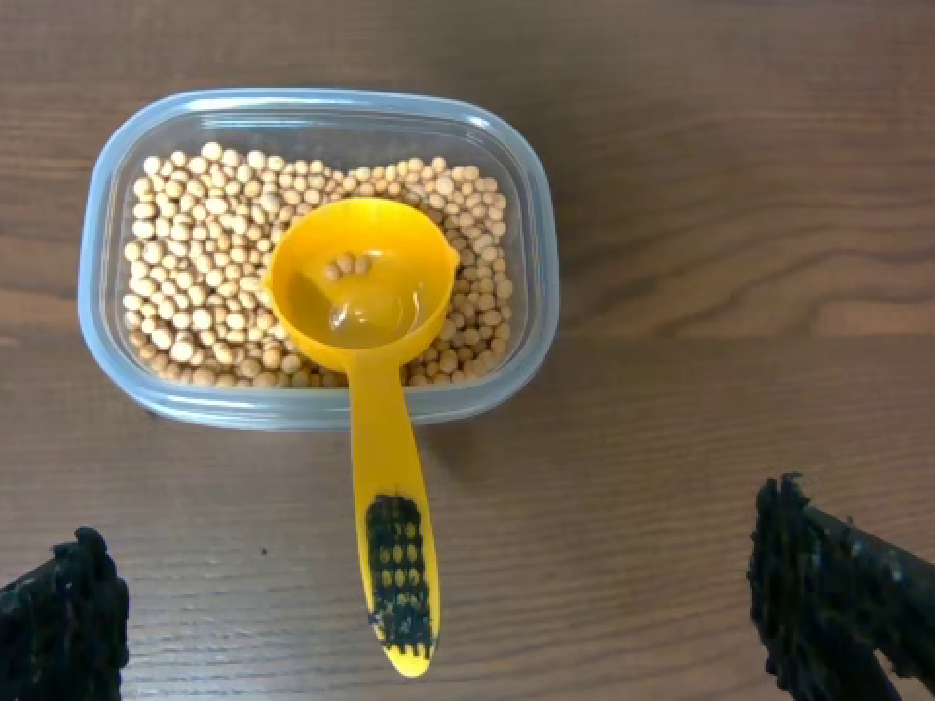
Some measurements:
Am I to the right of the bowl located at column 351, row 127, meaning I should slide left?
yes
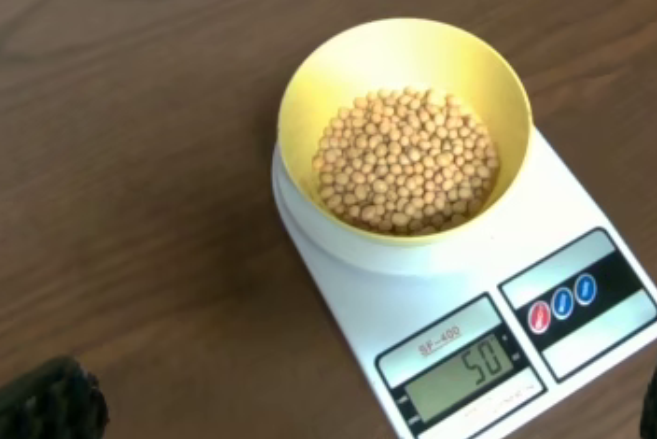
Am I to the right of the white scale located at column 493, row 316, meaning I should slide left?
no
